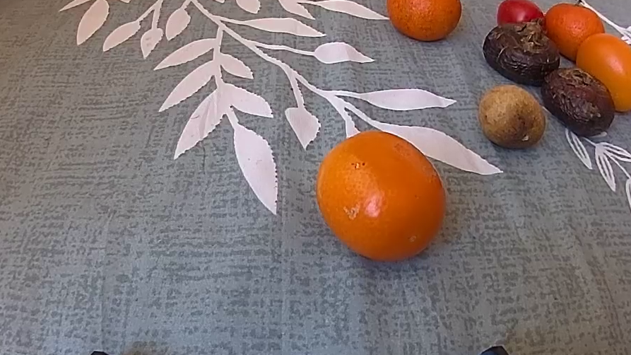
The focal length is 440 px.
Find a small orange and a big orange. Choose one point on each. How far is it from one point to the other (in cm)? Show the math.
Small orange: at (422, 6), depth ≈ 19.0 cm
Big orange: at (380, 194), depth ≈ 11.3 cm
Gap in the image plane ≈ 11.0 cm
Depth gap = 19.0 - 11.3 = 7.7 cm
Total distance = sqrt(gap in the image plane^2 + depth gap^2) = sqrt(11.0^2 + 7.7^2) = 13.4 cm
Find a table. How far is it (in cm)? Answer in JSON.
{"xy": [90, 260], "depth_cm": 13.0}
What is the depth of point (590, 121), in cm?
15.7
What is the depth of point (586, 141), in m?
0.17
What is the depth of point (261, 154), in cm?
15.8
